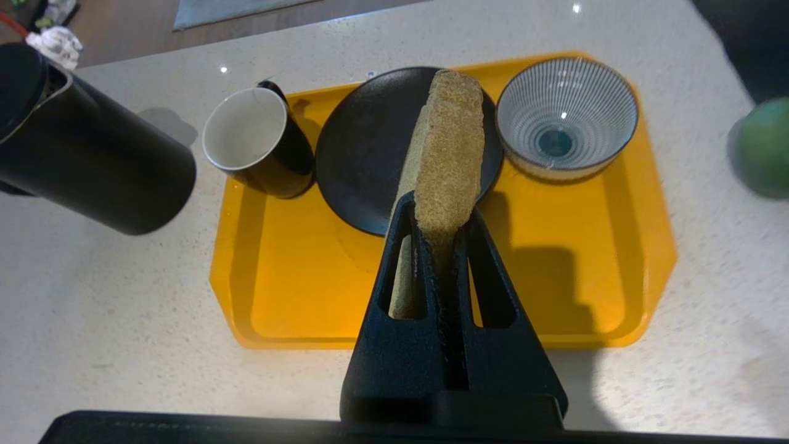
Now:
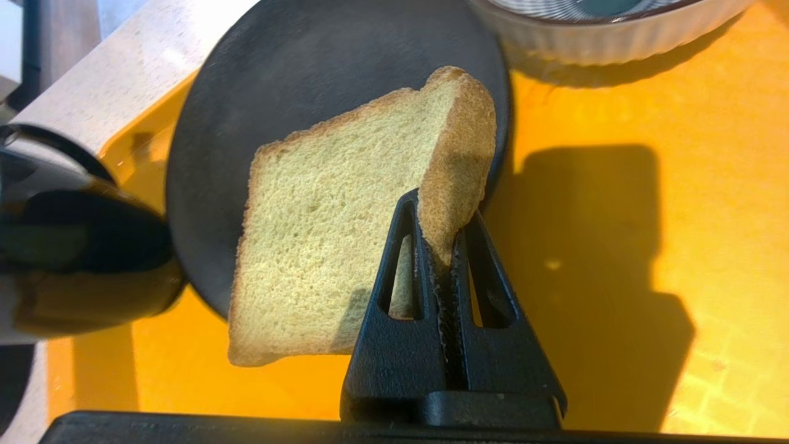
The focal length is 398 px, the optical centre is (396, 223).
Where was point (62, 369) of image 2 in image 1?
[233, 206]
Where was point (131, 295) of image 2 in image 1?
[290, 183]
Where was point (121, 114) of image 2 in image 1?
[288, 80]
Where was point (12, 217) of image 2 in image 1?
[284, 132]
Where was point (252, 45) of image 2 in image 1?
[390, 87]
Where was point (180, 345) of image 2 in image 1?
[295, 218]
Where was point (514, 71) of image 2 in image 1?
[506, 157]
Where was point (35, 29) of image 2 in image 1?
out of view
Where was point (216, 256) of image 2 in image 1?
[337, 182]
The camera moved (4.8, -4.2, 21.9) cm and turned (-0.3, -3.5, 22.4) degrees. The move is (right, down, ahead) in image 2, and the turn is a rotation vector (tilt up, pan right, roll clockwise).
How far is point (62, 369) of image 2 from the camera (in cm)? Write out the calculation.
Same point in image 1: (233, 206)
Lens distortion: small
Corrected for the turn = (233, 206) rotated by (0.3, 3.5, -22.4) degrees = (265, 262)
Parallax in x = 265 − 62 = 203 px
Pixels from centre = 265 − 396 = -131 px
Depth = (focal length × move right − pixels from centre × move ahead) / parallax = (398 × 4.8 − (-131) × 21.9) / 203 = (1910.4 − (-2868.9)) / 203 = 4779.3 / 203 = 23.5 cm
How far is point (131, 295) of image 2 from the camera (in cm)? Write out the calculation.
Same point in image 1: (290, 183)
Lens distortion: small
Corrected for the turn = (290, 183) rotated by (0.3, 3.5, -22.4) degrees = (308, 220)
Parallax in x = 308 − 131 = 177 px
Pixels from centre = 308 − 396 = -88 px
Depth = (focal length × move right − pixels from centre × move ahead) / parallax = (398 × 4.8 − (-88) × 21.9) / 177 = (1910.4 − (-1927.2)) / 177 = 3837.6 / 177 = 21.7 cm
